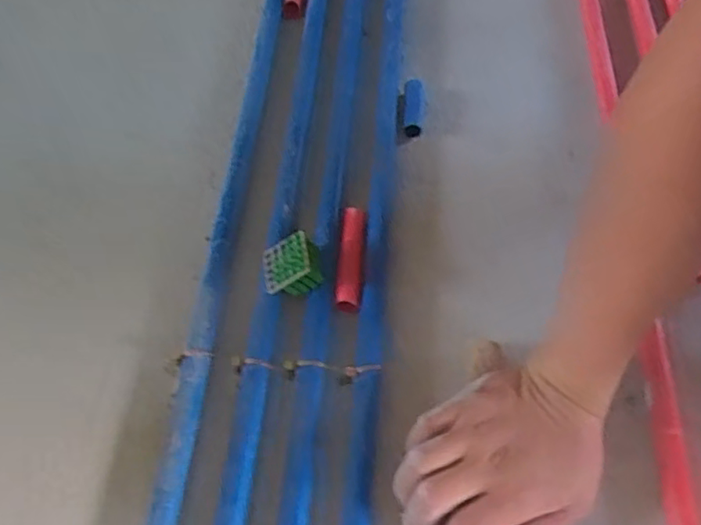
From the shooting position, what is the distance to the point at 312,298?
0.50 meters

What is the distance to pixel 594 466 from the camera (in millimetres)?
412

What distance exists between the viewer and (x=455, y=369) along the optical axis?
1.600 feet

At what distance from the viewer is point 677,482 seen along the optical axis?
16.91 inches

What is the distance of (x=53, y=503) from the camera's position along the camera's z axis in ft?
1.41

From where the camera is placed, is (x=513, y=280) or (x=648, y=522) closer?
(x=648, y=522)

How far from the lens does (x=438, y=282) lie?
55.1 cm

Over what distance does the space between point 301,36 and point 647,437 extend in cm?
55.0

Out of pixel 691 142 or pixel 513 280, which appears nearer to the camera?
pixel 691 142

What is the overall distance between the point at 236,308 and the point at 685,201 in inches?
12.89

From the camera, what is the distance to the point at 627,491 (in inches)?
17.46

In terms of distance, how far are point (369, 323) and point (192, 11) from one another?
2.031 ft

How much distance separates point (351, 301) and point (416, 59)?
0.31 metres

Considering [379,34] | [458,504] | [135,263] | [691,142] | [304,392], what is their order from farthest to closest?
[379,34] > [135,263] > [304,392] > [458,504] > [691,142]

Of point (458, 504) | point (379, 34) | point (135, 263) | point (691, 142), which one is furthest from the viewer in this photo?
point (379, 34)

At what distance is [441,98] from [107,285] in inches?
14.70

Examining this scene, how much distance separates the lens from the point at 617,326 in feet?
1.26

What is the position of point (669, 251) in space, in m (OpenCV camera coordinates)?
(0.181, -0.006, 0.352)

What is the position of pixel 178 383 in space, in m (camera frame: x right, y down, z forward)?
(-0.131, 0.093, 0.472)

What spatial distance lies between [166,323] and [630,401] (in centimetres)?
36.5

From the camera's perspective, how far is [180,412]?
0.45m

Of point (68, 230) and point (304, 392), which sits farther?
point (68, 230)

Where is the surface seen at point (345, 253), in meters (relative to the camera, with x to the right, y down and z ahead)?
(-0.004, -0.008, 0.531)
